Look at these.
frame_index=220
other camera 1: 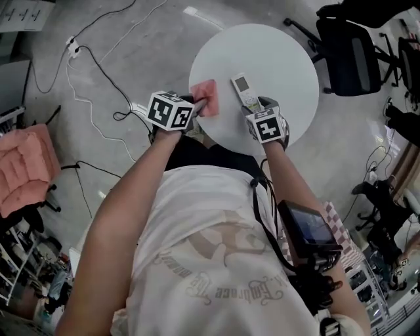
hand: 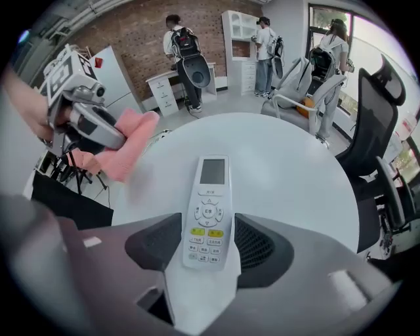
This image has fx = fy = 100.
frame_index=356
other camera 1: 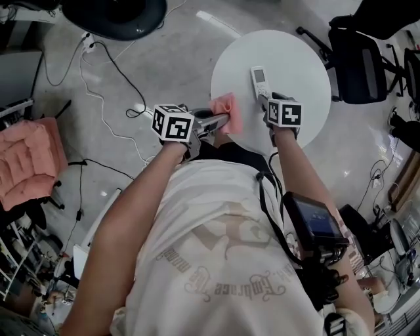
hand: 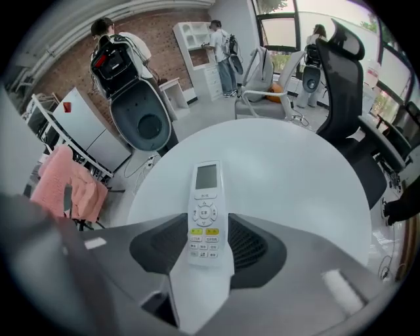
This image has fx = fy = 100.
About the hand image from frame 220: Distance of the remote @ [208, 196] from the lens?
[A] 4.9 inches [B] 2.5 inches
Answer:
[A] 4.9 inches
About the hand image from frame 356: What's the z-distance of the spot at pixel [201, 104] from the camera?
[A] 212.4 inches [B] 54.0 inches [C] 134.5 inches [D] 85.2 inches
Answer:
[D] 85.2 inches
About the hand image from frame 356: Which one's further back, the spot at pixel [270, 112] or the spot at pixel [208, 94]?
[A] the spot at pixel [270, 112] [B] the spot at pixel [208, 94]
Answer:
[B] the spot at pixel [208, 94]
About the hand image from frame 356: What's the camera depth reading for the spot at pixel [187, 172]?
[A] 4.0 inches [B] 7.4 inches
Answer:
[B] 7.4 inches
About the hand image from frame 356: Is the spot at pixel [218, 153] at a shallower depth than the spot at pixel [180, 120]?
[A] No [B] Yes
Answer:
[B] Yes
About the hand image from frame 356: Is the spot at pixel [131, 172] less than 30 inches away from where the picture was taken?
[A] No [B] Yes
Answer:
[A] No
